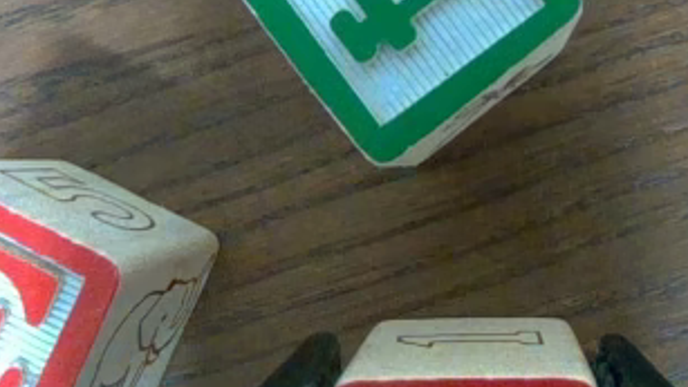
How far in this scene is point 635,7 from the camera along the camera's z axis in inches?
4.03

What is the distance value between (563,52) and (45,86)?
81 millimetres

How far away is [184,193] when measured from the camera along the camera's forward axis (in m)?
0.12

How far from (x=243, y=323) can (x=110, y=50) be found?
4.7 cm

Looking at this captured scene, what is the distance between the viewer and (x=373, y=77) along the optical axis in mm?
81

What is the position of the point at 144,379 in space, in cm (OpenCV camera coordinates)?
(-2.8, 2.6, 11.2)

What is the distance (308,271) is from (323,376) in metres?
0.03

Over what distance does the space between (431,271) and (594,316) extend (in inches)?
0.99

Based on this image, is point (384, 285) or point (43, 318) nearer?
point (43, 318)

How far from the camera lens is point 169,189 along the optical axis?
0.12m

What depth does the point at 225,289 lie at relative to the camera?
0.385 ft

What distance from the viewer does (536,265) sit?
107mm

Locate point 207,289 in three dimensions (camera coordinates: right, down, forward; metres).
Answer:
(-0.020, 0.014, 0.118)

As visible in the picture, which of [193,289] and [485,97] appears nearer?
[485,97]

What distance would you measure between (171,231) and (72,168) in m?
0.02

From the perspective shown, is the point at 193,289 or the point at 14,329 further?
the point at 193,289

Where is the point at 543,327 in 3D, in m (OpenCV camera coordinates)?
(0.027, 0.018, 0.097)

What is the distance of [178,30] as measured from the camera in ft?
0.38

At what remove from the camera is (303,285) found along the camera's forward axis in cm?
11.5

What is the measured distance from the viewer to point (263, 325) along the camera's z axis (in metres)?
0.12
